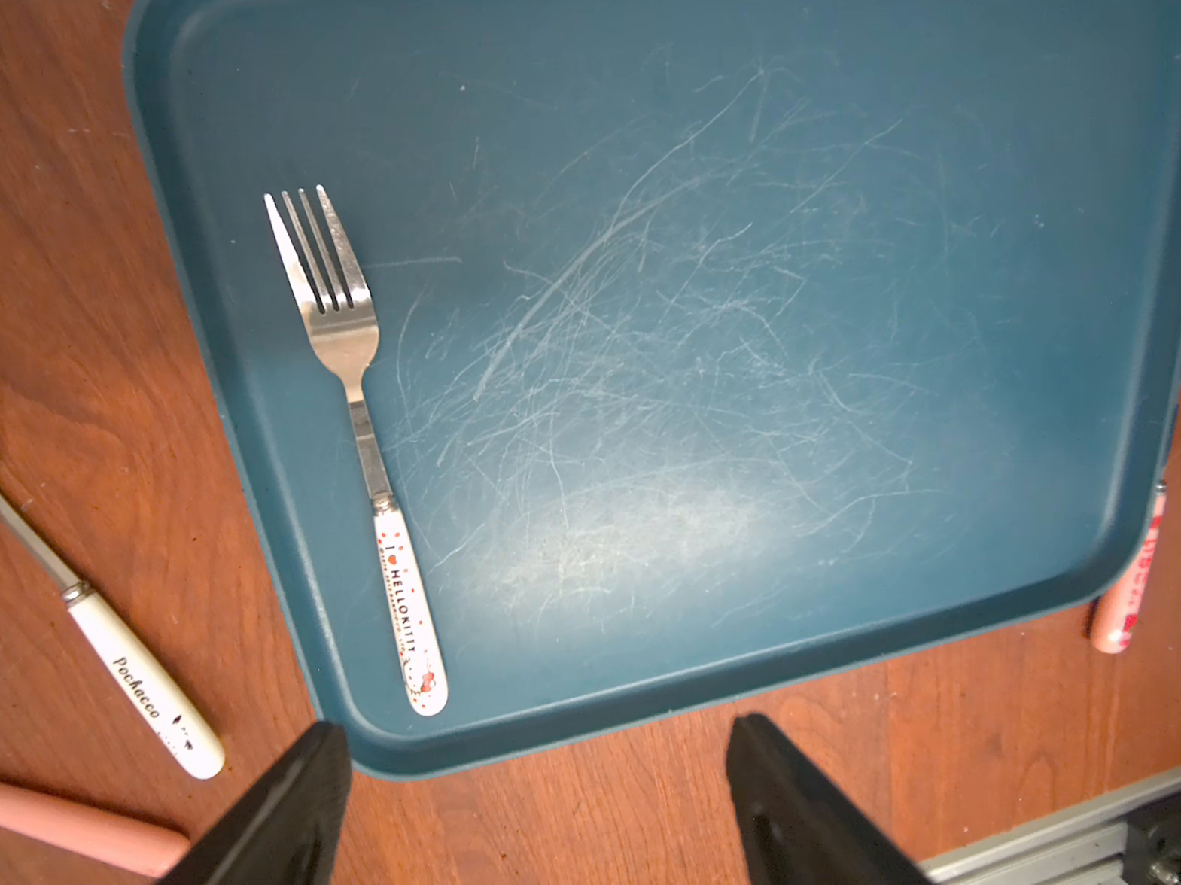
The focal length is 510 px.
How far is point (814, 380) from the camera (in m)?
0.202
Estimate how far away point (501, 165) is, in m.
0.165
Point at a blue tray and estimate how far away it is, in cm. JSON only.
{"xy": [777, 247], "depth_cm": 18.7}
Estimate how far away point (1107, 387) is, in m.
0.224
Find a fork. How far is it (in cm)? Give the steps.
Location: (336, 306)
Edges: (299, 189), (447, 697)
Apparent span = sqrt((447 - 299)^2 + (697 - 189)^2) = 529 px
True span: about 17.8 cm
Depth = focal length * true span / apparent span = 510 * 17.8 / 529 = 17.2 cm
